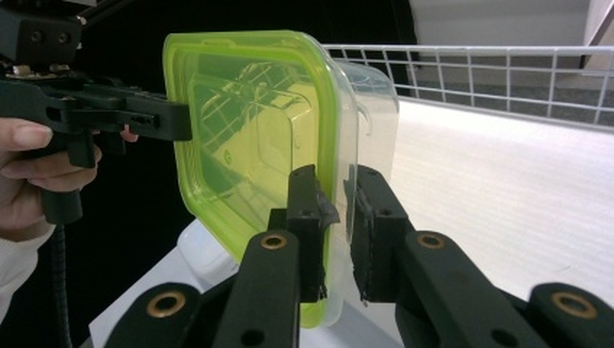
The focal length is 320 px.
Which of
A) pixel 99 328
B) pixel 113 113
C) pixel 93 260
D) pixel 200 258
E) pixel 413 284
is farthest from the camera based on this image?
pixel 93 260

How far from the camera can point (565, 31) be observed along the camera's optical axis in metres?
1.327

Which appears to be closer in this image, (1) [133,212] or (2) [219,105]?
(2) [219,105]

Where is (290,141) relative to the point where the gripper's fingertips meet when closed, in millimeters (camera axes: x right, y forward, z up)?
(-17, 49, 23)

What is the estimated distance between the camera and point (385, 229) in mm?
74

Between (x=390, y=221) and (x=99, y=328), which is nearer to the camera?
(x=390, y=221)

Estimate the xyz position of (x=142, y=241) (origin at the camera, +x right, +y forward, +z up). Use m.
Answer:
(-0.641, 1.226, -0.265)

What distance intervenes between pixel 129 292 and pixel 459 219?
559 millimetres

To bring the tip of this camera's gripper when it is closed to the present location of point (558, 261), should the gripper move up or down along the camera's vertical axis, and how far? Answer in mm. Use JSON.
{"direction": "down", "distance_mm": 85}

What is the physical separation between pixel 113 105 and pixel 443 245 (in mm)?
195

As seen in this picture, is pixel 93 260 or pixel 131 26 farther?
pixel 93 260

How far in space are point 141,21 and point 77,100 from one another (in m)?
1.036

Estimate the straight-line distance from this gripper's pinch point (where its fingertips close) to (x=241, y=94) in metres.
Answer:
0.092

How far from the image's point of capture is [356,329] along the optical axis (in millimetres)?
366

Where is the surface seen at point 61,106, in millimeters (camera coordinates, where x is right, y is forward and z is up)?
(-133, 170, 36)

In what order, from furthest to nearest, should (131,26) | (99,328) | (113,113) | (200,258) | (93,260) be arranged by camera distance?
(93,260) > (131,26) > (99,328) > (200,258) > (113,113)

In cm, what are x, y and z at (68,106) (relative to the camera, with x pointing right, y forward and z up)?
(-13.0, 17.1, 3.7)

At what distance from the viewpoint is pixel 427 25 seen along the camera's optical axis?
5.314ft

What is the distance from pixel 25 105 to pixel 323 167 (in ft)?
0.605

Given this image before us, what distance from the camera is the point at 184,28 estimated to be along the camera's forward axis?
1.099m

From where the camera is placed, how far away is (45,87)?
0.179 m

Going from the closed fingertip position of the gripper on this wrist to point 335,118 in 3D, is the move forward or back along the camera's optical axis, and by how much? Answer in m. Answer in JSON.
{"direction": "back", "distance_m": 0.023}

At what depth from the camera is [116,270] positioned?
3.982 ft

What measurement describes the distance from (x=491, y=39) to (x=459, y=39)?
0.472ft

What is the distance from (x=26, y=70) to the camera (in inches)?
7.49

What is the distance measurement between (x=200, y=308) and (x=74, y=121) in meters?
0.172

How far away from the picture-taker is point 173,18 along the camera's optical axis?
1067 millimetres
